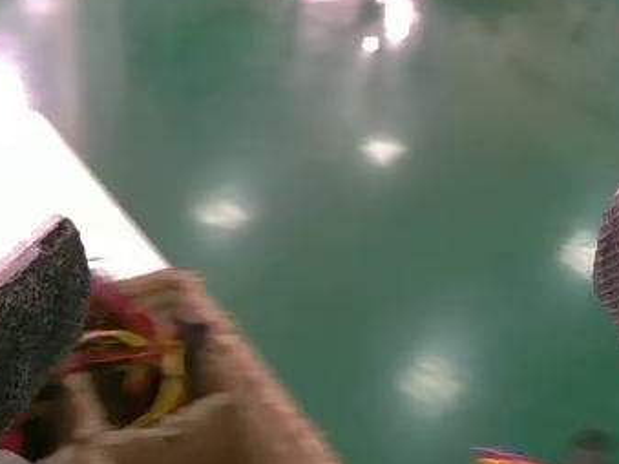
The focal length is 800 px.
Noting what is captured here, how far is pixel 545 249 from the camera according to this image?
2.37 meters

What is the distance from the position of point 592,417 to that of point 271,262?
881mm

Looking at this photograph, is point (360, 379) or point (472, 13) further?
point (472, 13)

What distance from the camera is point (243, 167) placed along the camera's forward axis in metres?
2.55

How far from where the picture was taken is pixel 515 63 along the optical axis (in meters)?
3.49

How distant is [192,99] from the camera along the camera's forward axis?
289.2 cm

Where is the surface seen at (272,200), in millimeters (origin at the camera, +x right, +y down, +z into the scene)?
(-113, -101, 2427)

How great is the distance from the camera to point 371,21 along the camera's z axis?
3653 millimetres

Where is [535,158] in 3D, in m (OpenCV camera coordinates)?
(0.791, -0.264, 2.805)

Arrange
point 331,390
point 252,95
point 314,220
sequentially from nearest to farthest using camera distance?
point 331,390 → point 314,220 → point 252,95

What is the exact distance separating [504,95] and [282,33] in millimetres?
990

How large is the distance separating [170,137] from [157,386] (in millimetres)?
2212

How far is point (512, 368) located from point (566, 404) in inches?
5.77

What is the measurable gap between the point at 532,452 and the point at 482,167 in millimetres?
1163

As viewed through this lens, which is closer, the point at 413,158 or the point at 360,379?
the point at 360,379

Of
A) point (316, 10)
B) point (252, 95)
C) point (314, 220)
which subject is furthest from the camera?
point (316, 10)

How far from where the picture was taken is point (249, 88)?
2984 mm

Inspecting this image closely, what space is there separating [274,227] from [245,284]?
264mm

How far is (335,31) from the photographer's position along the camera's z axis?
11.559ft

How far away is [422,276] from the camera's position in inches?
86.51

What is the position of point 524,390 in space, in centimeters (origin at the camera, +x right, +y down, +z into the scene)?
(50.1, 36.4, 191.5)

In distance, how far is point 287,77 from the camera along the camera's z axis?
308.8 centimetres

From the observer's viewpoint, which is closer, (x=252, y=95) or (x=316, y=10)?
(x=252, y=95)
